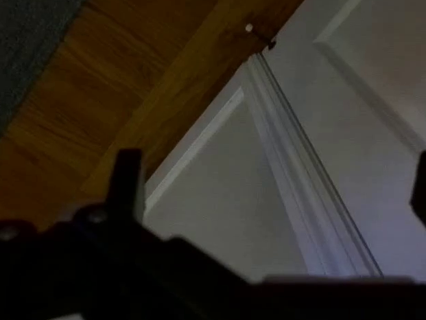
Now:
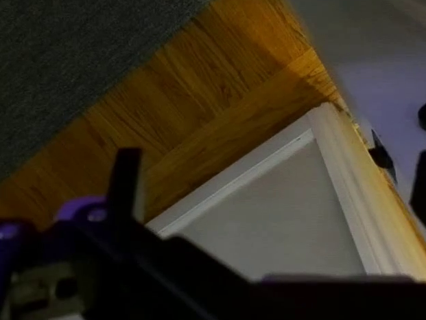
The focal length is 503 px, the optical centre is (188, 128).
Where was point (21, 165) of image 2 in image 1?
out of view
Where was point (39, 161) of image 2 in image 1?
out of view
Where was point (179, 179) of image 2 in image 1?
hidden
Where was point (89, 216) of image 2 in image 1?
on the gripper
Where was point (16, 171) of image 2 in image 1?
out of view
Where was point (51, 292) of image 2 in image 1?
on the gripper
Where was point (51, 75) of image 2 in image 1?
out of view
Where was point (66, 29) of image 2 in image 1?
out of view
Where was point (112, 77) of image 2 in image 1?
[20, 87]
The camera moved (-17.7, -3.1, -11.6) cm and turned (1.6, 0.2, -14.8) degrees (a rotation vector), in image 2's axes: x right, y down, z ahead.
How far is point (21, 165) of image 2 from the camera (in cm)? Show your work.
Same point in image 1: out of view, so can't triangulate
Depth by eye: about 148.6 cm
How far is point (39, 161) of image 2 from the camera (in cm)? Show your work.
Same point in image 1: out of view, so can't triangulate
Depth by eye: about 147.7 cm
